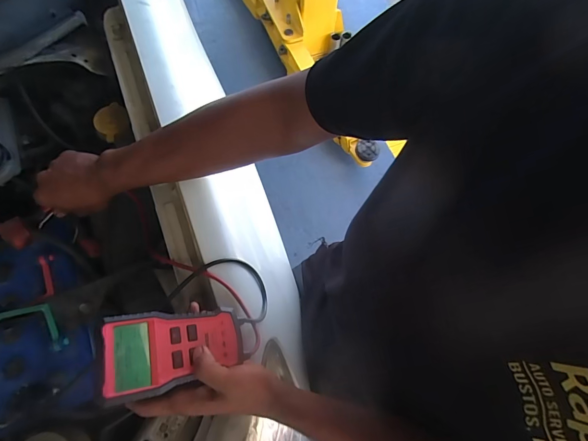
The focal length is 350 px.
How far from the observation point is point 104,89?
63.9 cm

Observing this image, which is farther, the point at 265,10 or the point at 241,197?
the point at 265,10

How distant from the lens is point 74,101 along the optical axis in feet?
2.057

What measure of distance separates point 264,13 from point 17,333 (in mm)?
1861

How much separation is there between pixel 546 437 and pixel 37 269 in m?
0.626

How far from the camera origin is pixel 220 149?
0.414 meters

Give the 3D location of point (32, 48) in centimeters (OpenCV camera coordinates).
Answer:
(-40.1, -26.3, 53.6)

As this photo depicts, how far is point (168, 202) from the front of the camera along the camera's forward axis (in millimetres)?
496

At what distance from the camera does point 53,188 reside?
18.53 inches

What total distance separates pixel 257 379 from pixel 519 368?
243mm

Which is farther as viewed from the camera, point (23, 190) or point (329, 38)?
point (329, 38)

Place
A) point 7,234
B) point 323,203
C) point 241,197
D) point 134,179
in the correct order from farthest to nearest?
1. point 323,203
2. point 241,197
3. point 7,234
4. point 134,179

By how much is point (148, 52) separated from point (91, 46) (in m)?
0.166

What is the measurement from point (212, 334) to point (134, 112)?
1.150 feet

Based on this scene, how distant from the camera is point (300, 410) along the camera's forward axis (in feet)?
1.246

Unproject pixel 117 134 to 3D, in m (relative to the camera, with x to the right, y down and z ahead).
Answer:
(-0.286, -0.140, 0.567)

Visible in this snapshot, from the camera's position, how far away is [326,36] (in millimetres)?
1811

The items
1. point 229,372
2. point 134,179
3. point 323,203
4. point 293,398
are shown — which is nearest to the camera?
point 229,372

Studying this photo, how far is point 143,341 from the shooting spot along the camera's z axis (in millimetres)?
356

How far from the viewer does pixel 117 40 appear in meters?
0.561

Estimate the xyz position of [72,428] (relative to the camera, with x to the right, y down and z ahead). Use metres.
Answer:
(-0.306, 0.288, 0.484)

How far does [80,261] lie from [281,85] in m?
0.426

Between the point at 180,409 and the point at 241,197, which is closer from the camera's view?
the point at 180,409
